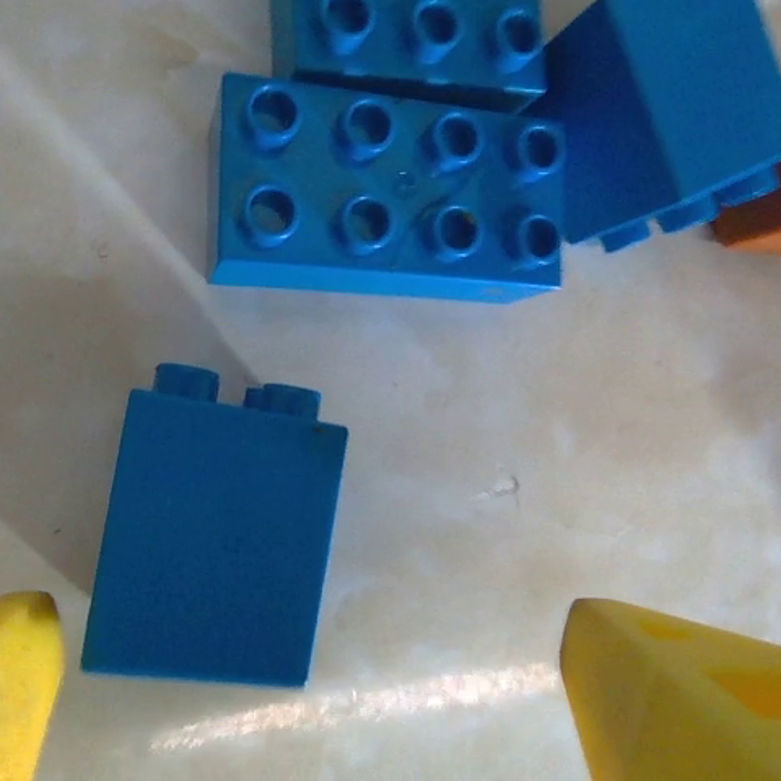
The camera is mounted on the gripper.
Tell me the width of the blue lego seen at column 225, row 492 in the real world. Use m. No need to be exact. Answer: 0.03m.
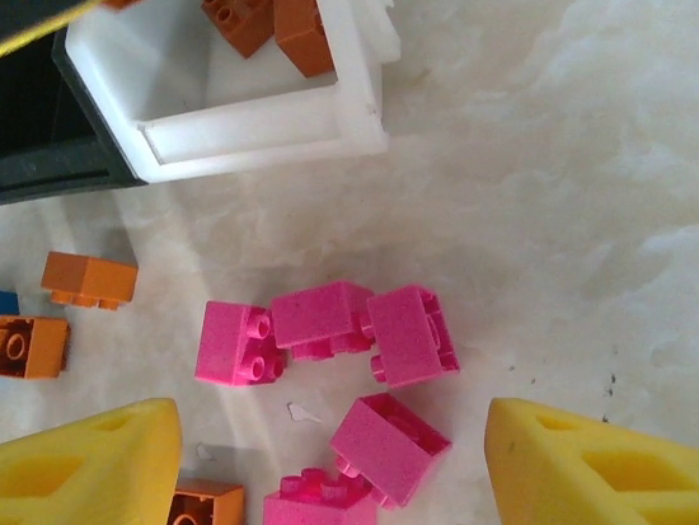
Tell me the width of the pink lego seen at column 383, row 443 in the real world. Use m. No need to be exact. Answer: 0.03m.
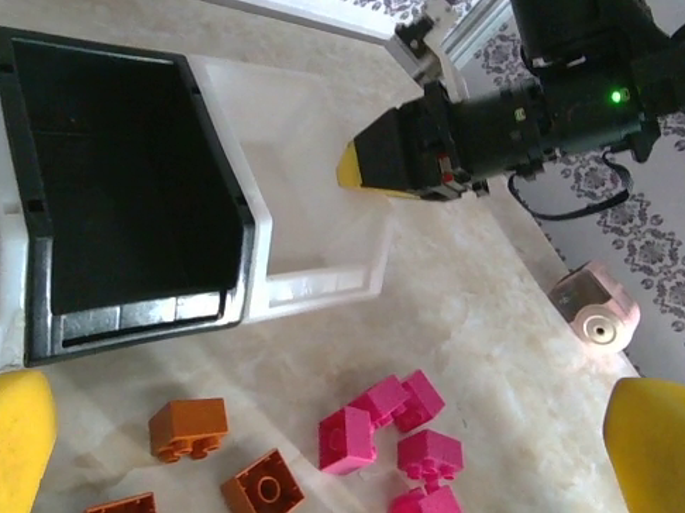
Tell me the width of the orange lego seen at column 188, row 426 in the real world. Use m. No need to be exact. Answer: 0.03m.
